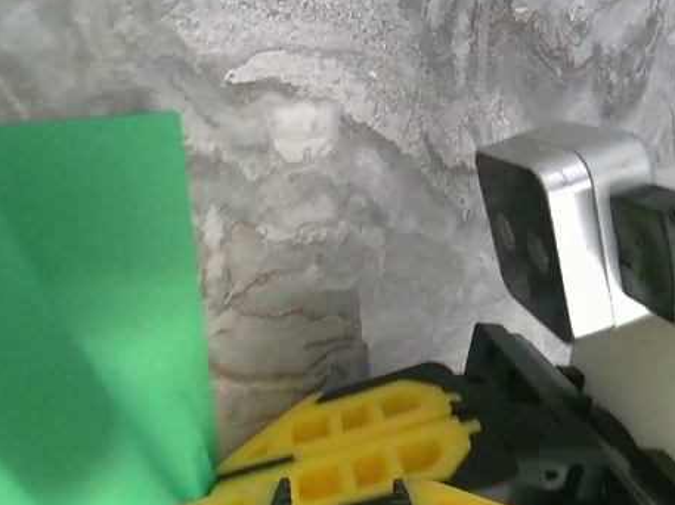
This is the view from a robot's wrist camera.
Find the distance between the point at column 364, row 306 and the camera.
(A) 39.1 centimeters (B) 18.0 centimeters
B
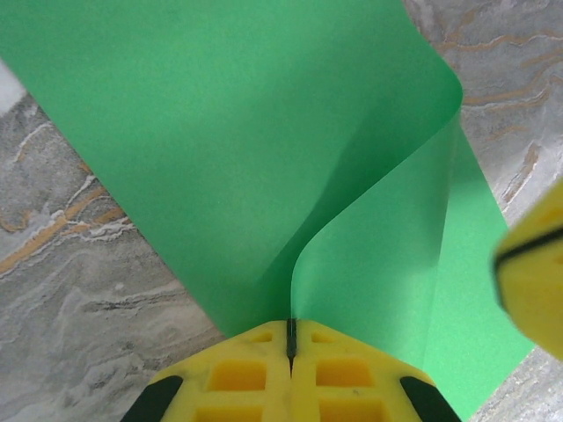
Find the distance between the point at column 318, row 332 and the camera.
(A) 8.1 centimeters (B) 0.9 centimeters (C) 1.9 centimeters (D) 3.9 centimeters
A
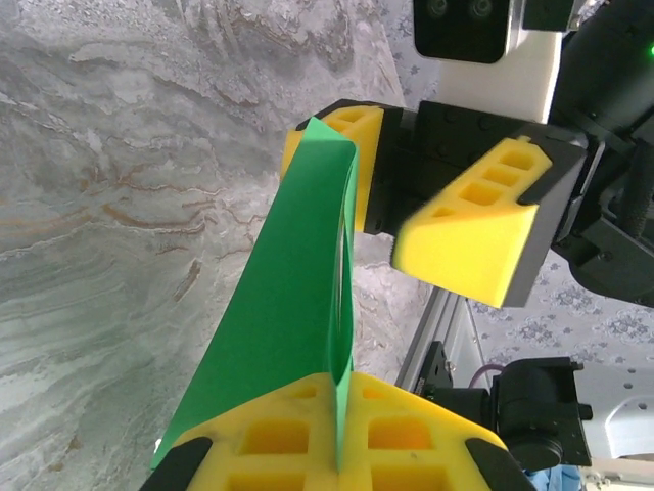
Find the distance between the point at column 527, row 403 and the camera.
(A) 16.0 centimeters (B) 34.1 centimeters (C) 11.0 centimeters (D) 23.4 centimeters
B
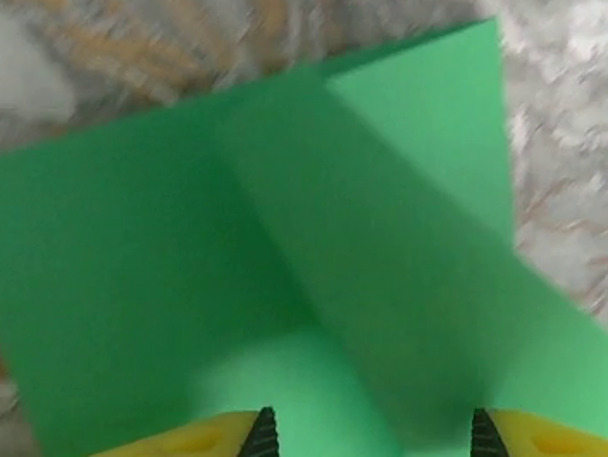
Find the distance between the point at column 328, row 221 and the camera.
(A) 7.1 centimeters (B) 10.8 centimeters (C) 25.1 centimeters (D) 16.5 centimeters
B
